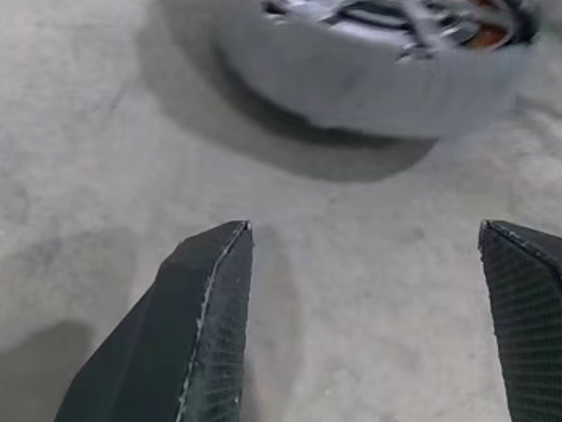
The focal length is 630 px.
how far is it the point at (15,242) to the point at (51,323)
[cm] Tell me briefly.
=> 2.0 cm
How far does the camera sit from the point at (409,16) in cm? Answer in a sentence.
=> Its depth is about 17.3 cm.
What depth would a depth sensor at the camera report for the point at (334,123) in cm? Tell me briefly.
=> Looks like 16.4 cm.
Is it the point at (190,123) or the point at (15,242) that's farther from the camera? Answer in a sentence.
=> The point at (190,123) is further away.
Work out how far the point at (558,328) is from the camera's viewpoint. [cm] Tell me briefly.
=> Around 7.5 cm.
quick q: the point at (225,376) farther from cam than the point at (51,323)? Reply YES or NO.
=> NO
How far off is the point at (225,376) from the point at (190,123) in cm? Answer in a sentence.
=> My estimate is 9.0 cm.
